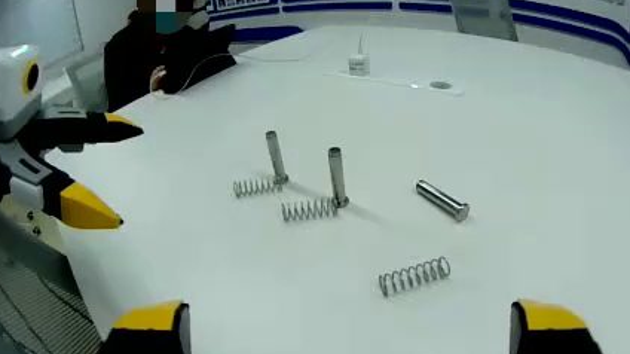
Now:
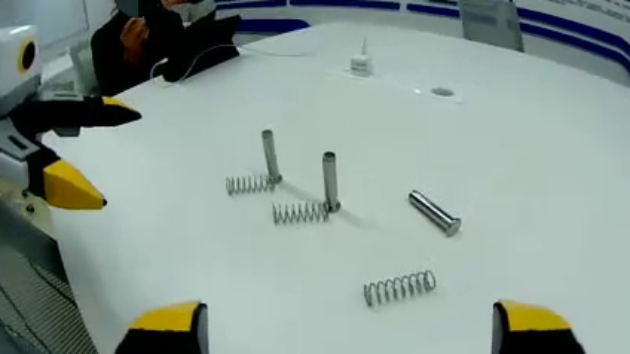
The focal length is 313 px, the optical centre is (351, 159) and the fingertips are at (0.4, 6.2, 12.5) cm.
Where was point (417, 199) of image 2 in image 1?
[424, 188]
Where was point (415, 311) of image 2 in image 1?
[429, 300]
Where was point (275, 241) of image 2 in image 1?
[283, 240]
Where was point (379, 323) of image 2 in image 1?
[391, 315]
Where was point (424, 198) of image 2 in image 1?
[431, 187]
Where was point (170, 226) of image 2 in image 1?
[178, 233]
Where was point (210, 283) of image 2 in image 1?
[215, 285]
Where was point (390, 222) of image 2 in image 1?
[398, 213]
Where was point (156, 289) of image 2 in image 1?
[162, 294]
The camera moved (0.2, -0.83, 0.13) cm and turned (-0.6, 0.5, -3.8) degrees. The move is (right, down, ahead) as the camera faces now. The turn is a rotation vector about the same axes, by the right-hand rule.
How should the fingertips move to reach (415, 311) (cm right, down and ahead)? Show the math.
Same point in image 1: (429, 300)
Lens distortion: too large to triangulate
Depth by eye ≈ 19.9 cm
Right of the camera ≈ 4.5 cm
Down from the camera ≈ 10.7 cm
Offset = (right, down, depth) − fingertips = (4.5, 10.7, 19.9) − (0.4, 6.2, 12.5) = (4.1, 4.5, 7.4) cm
Between the fingers? no
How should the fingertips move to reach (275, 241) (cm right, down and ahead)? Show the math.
Same point in image 1: (283, 240)
Lens distortion: small
Without the rotation = (283, 240) rotated by (0.6, -0.5, 3.8) degrees = (275, 232)
Shift in y = 232 − 241 = -9 px, too small to triangulate
Depth by eye ≈ 25.6 cm
Right of the camera ≈ -6.5 cm
Down from the camera ≈ 7.0 cm
Offset = (right, down, depth) − fingertips = (-6.5, 7.0, 25.6) − (0.4, 6.2, 12.5) = (-6.9, 0.8, 13.1) cm
Between the fingers? no
